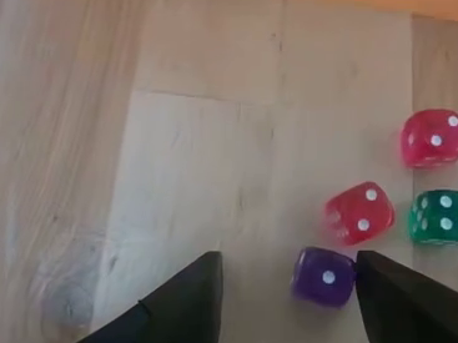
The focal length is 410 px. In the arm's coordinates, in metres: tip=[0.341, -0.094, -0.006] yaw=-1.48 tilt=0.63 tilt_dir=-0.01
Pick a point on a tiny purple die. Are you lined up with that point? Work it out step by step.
Tiny purple die: pixel (323, 277)
Spot straight below the gripper: (294, 260)
Offset right in the picture ≈ 0.006 m
Offset up in the picture ≈ -0.005 m
Picture right, in the arm's axes = (cos(yaw), sin(yaw)) = (cos(-1.48), sin(-1.48)) = (0.091, -0.996)
Picture up, in the arm's axes = (-sin(yaw), cos(yaw)) = (0.996, 0.091)
Move = offset right · picture right + offset up · picture up = 0.006 · (0.091, -0.996) + (-0.005) · (0.996, 0.091) = (-0.004, -0.006) m
Goal = tip + move = (0.341, -0.094) + (-0.004, -0.006) = (0.337, -0.100) m
Length of the move = √((-0.004)² + (-0.006)²) = 0.007 m
Lined up (within 0.02 m)? 0.007 < 0.02, so yes
